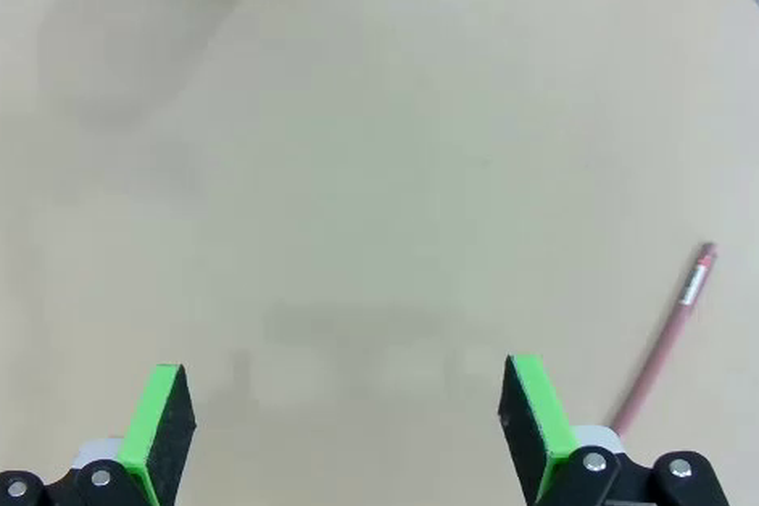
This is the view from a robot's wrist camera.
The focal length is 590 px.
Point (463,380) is 0.0 cm above the work surface.
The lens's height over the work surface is 26.7 cm.
